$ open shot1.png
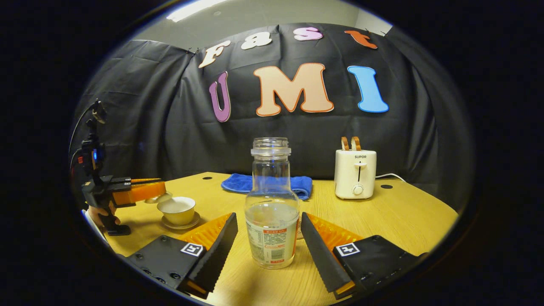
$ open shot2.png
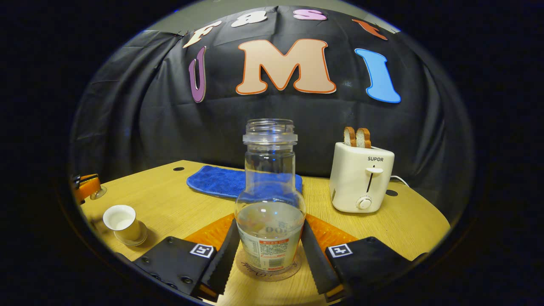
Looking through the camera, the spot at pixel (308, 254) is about 0.080 m away.
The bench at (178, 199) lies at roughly 0.292 m from the camera.
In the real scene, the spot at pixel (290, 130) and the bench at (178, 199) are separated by 0.366 m, point to point.
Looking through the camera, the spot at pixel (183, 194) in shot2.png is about 0.326 m away.
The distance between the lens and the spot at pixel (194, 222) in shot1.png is 0.221 m.
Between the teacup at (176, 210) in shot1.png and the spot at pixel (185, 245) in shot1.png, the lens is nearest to the spot at pixel (185, 245) in shot1.png.
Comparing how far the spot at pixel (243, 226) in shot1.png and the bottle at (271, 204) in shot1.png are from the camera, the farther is the spot at pixel (243, 226) in shot1.png.
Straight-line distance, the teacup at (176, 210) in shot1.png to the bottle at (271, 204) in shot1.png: 0.220 m.
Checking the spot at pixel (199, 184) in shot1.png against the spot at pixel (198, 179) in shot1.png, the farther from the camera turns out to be the spot at pixel (198, 179) in shot1.png.
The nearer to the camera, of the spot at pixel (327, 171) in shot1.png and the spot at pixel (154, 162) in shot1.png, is the spot at pixel (327, 171) in shot1.png.
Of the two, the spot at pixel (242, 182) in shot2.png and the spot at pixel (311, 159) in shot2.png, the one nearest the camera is the spot at pixel (242, 182) in shot2.png.
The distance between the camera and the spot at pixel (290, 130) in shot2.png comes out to 0.093 m.
